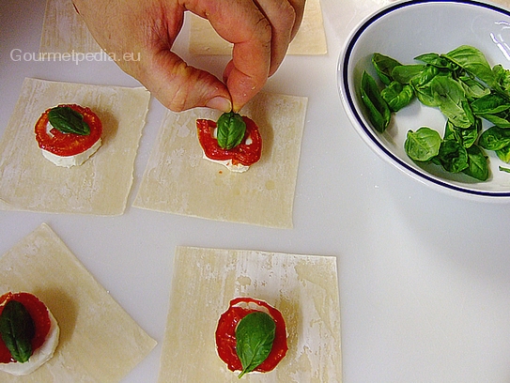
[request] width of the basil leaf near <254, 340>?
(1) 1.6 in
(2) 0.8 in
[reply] 2
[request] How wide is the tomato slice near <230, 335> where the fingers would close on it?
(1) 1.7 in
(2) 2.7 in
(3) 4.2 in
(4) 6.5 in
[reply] 1
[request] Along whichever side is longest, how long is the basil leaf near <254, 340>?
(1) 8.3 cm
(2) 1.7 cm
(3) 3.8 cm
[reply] 3
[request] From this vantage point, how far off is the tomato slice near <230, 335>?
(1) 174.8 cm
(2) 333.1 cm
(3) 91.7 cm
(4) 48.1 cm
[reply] 4
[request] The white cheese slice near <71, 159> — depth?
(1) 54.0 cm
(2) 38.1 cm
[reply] 1
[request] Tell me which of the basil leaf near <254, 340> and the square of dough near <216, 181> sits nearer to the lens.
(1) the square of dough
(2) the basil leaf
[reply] 2
